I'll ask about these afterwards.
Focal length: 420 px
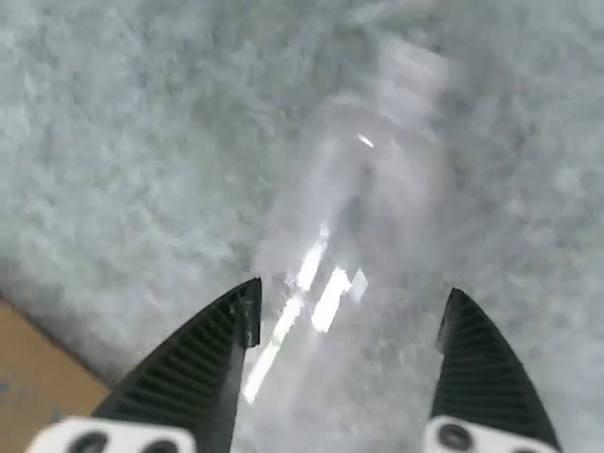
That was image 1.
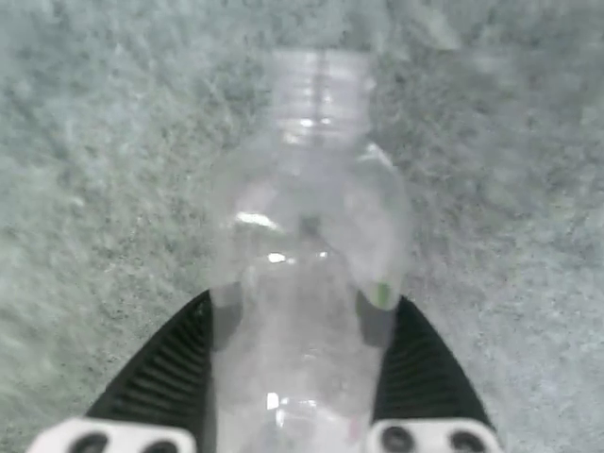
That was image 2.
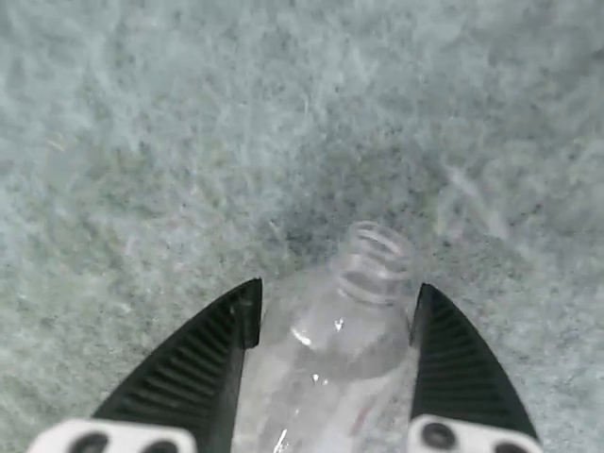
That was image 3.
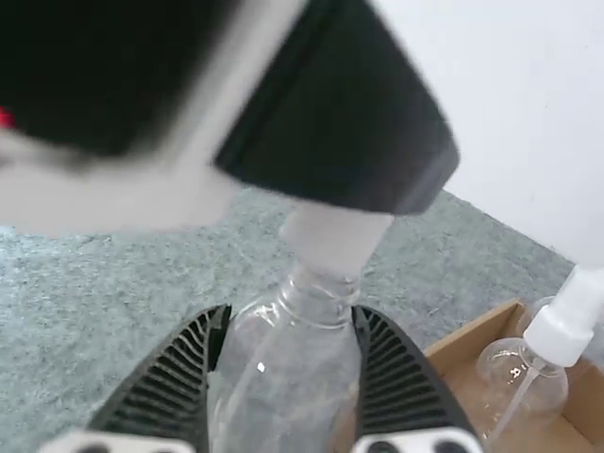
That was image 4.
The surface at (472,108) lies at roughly 46 centimeters from the camera.
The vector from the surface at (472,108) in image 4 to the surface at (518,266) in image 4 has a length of 17 centimeters.
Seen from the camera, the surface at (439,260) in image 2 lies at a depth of 15 centimeters.
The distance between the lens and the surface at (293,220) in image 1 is 15 centimeters.
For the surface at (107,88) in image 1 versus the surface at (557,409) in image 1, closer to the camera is the surface at (107,88) in image 1.
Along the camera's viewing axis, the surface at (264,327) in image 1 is 17 centimeters out.
